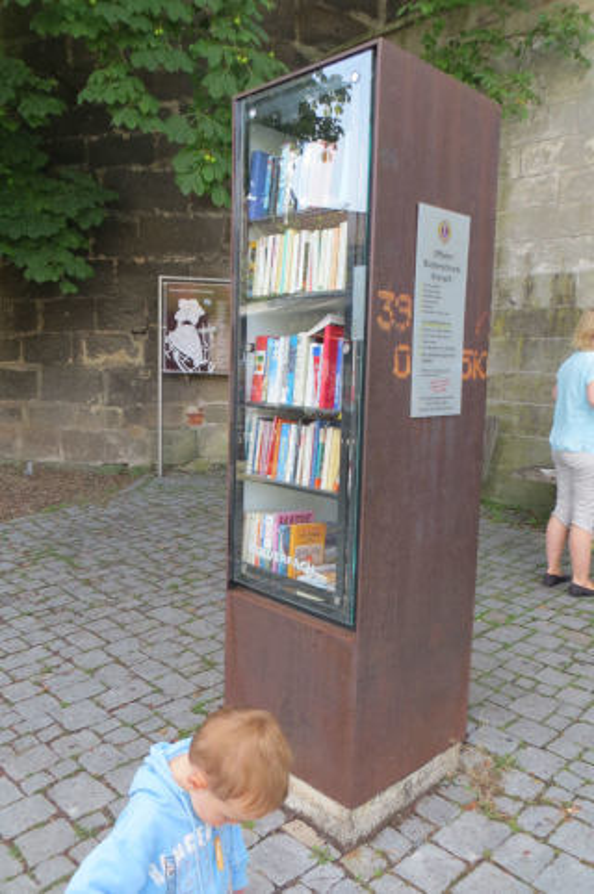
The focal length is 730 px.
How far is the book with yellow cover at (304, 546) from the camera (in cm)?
282.4
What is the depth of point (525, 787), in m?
2.951
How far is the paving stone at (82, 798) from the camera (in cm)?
284.8
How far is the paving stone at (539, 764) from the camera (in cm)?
312.1
